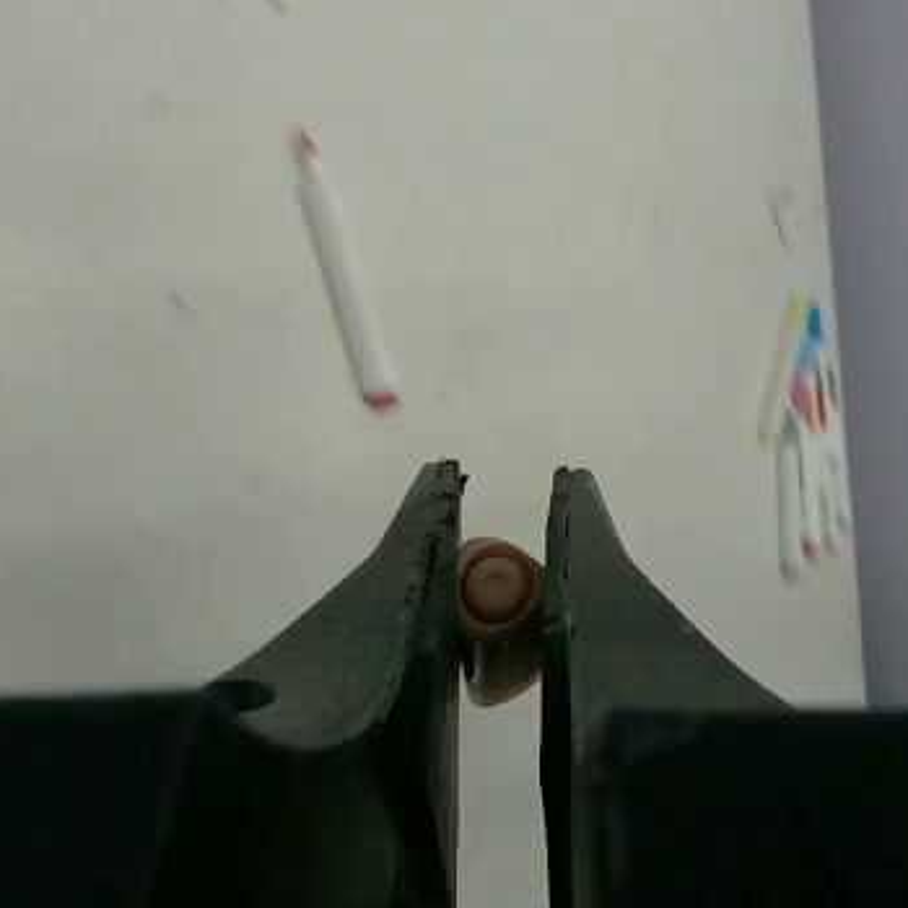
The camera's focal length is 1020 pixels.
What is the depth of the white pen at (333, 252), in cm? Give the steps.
Real size: about 11.5 cm
Edge pixels: (297, 134), (383, 411)
Apparent size = sqrt((383 - 297)^2 + (411 - 134)^2) = 290 px
Depth = focal length * real size / apparent size = 1020 * 11.5 / 290 = 40.4 cm
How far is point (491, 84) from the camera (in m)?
0.486
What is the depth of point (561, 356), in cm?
51.4
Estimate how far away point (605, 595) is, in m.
0.095
